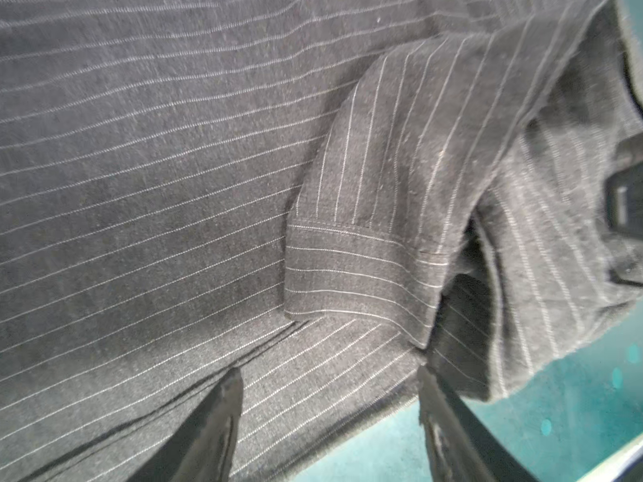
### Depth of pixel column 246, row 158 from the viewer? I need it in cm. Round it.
15

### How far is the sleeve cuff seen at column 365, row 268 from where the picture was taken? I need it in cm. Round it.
15

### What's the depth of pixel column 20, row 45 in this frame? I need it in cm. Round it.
13

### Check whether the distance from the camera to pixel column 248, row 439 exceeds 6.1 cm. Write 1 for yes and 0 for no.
1

